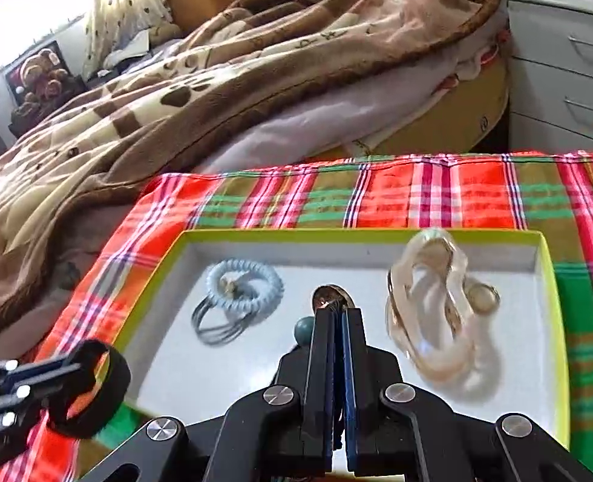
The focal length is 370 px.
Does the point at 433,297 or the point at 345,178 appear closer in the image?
the point at 433,297

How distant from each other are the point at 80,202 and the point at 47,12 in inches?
91.73

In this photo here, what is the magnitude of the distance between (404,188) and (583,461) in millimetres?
246

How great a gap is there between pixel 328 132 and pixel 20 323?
569mm

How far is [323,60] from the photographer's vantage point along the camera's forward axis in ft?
1.90

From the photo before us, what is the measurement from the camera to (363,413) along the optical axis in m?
0.07

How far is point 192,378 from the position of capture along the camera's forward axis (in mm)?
237

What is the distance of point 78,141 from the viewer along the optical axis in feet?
2.64

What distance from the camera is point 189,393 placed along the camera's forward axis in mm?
229

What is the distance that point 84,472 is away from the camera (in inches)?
7.86

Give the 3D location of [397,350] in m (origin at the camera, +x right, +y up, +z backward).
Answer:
(0.058, -0.065, -0.208)

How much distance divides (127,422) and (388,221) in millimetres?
248

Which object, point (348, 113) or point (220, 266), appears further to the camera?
point (348, 113)

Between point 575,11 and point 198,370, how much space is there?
819 millimetres

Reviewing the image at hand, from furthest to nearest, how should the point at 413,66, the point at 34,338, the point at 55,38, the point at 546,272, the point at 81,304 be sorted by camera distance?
the point at 55,38
the point at 413,66
the point at 34,338
the point at 81,304
the point at 546,272

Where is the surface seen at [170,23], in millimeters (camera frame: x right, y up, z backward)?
(-863, 1400, -2050)

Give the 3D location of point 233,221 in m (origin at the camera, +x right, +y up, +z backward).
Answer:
(-0.059, 0.018, -0.346)

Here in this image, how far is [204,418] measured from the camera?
0.698 ft

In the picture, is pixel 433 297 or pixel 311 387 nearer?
pixel 311 387

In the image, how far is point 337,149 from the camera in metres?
0.60

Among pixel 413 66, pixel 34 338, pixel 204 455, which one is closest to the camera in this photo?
pixel 204 455

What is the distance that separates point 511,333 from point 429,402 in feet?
0.51

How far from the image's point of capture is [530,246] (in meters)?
0.20
